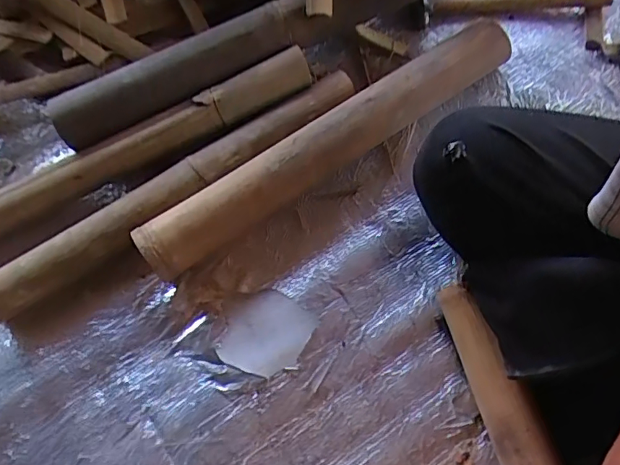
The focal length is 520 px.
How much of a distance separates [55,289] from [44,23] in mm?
370

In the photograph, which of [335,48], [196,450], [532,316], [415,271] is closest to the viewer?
[532,316]

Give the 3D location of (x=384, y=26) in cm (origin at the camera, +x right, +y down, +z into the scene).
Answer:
(10.7, -29.8, 74.4)

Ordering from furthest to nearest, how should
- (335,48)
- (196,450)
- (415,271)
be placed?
(335,48) → (415,271) → (196,450)

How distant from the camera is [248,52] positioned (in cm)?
63.4

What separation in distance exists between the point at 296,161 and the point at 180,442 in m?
0.34

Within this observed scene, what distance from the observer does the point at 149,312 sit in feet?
2.03

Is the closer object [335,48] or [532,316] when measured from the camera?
[532,316]

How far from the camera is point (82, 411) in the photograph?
1.935ft

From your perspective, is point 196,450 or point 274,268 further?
point 274,268

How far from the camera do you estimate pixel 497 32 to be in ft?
2.15

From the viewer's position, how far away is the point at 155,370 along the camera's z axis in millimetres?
600

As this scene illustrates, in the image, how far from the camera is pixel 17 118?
709mm

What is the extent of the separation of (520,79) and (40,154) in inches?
25.73

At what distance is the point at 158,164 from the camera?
2.168 feet

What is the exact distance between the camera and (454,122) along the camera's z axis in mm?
499

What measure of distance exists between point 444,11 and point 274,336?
52.2 cm

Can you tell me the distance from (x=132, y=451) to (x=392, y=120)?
482mm

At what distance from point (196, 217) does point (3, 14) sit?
0.43 m

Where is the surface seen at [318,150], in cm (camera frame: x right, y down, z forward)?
(1.0, -9.6, 60.6)

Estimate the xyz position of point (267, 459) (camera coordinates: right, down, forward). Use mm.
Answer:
(-47, 250, 568)

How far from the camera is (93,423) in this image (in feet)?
1.92

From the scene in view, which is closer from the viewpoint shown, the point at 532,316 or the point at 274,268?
the point at 532,316
